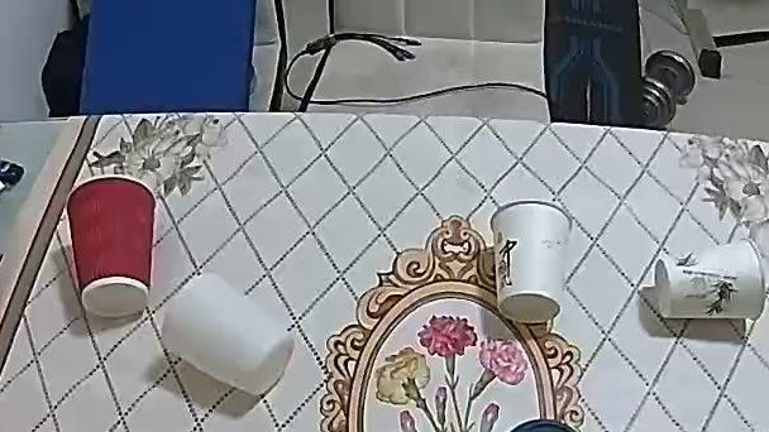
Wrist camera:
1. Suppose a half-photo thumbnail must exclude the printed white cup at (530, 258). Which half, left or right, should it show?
left
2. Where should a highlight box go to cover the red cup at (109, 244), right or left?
left
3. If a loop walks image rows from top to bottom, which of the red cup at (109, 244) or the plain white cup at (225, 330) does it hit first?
the red cup
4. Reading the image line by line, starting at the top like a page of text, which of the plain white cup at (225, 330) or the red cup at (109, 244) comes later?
the plain white cup
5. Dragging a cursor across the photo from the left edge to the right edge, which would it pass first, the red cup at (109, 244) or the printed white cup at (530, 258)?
the red cup
